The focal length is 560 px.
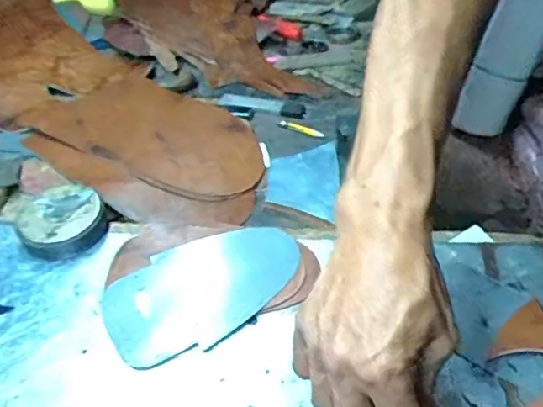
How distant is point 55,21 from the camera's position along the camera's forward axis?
2.989 feet

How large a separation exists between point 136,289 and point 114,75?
1.490 feet

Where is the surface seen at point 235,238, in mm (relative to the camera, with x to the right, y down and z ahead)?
(-31, 31, 494)

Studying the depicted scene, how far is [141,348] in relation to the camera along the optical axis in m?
0.422

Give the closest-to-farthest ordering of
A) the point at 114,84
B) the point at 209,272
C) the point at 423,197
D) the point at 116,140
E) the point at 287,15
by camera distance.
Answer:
1. the point at 423,197
2. the point at 209,272
3. the point at 116,140
4. the point at 114,84
5. the point at 287,15

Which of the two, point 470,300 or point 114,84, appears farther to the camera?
point 114,84

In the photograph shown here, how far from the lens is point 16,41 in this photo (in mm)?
834

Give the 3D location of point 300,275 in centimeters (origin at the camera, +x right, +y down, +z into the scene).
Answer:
(2.4, 5.9, 46.0)

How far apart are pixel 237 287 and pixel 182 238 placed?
76mm

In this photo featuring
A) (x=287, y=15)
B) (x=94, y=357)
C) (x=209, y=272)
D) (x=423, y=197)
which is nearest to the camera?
(x=423, y=197)

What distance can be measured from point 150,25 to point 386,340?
0.727 m

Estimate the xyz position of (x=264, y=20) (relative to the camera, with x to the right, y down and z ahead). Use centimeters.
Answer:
(-1.2, -29.7, 91.2)

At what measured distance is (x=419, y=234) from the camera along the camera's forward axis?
12.05 inches

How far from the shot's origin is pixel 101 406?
15.29 inches

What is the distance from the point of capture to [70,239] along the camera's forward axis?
1.607 ft

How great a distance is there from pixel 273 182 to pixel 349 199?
26.3 centimetres

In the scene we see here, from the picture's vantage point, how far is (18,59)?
0.802 metres

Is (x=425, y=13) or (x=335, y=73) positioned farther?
(x=335, y=73)

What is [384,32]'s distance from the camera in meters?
0.347

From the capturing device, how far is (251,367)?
0.406m

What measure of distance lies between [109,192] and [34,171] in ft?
0.420

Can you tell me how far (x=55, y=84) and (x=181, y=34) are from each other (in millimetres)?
201
